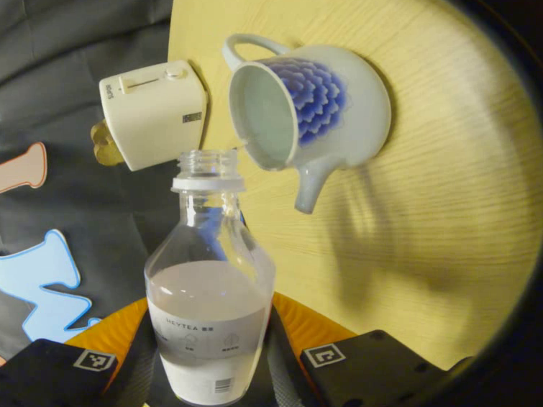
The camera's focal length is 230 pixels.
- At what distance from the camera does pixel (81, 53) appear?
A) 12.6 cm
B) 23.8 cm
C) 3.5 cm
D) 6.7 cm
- B
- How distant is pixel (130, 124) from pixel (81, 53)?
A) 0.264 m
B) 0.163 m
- A
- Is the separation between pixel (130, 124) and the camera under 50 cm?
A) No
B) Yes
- B
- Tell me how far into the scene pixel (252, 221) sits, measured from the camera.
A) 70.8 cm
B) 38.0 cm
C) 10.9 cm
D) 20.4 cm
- B
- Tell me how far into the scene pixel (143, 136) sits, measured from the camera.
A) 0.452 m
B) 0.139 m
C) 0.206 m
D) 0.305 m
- D
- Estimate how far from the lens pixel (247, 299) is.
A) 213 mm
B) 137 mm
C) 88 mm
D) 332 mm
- C
